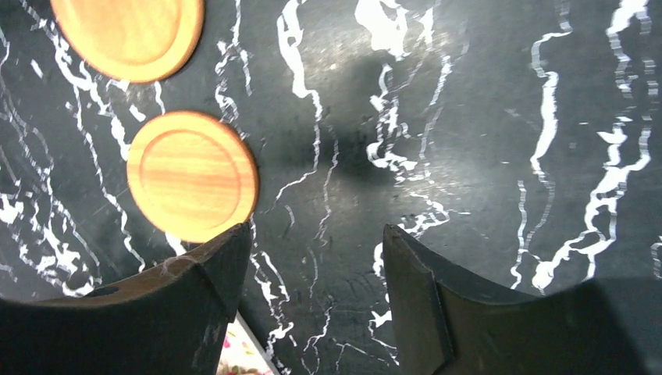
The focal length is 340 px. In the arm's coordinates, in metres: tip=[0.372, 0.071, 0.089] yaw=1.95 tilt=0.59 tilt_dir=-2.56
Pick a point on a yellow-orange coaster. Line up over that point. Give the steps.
Yellow-orange coaster: pixel (191, 171)
Going straight down, the gripper lands at: (333, 184)
Error right in the picture ≈ -0.093 m
Error up in the picture ≈ 0.008 m
Picture right, in the arm's axes = (cos(yaw), sin(yaw)) = (cos(1.95), sin(1.95)) = (-0.370, 0.929)
Picture up, in the arm's axes = (-sin(yaw), cos(yaw)) = (-0.929, -0.370)
Move = error right × picture right + error up × picture up = -0.093 × (-0.370, 0.929) + 0.008 × (-0.929, -0.370) = (0.027, -0.089) m
Target = tip + move = (0.372, 0.071) + (0.027, -0.089) = (0.399, -0.018) m
Length of the move = √(0.027² + (-0.089)²) = 0.093 m
Lined up to begin with (within 0.02 m)? 0.093 ≥ 0.02, so no
